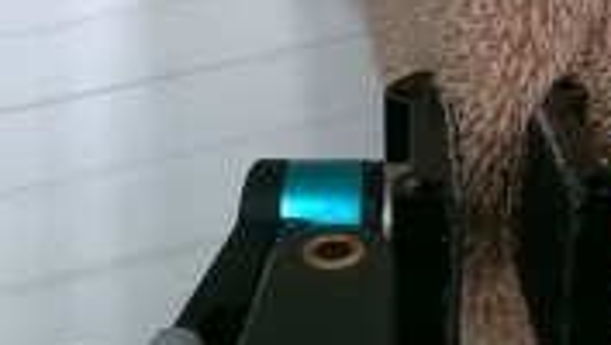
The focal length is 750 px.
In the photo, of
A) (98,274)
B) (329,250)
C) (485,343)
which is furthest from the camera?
(98,274)

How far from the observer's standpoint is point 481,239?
0.338 feet

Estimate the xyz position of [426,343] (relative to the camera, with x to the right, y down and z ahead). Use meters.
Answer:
(0.013, 0.018, 0.083)

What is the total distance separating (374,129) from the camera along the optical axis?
0.15m

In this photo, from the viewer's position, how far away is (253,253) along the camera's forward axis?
0.08m

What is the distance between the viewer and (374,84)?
0.16 metres

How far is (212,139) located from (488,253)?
0.236 feet

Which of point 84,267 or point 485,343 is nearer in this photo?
point 485,343

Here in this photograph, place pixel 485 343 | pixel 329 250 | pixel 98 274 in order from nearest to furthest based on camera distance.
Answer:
pixel 329 250
pixel 485 343
pixel 98 274

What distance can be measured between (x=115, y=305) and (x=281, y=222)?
0.237ft

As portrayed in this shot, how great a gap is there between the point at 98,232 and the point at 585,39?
0.326 feet

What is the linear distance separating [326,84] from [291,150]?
0.02 metres

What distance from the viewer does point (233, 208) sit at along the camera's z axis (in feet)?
0.49

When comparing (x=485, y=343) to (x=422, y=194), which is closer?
(x=422, y=194)

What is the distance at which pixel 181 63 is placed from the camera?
0.17m

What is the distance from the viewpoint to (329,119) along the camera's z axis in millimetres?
156

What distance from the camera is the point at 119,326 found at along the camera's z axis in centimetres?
14.4

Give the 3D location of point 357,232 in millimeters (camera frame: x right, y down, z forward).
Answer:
(5, 6, 73)

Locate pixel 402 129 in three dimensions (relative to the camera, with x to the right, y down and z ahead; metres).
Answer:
(0.013, -0.006, 0.097)

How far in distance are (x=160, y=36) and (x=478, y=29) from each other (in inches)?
3.66

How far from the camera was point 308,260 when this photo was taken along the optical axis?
70 millimetres

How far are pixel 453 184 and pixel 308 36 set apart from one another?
0.306 ft
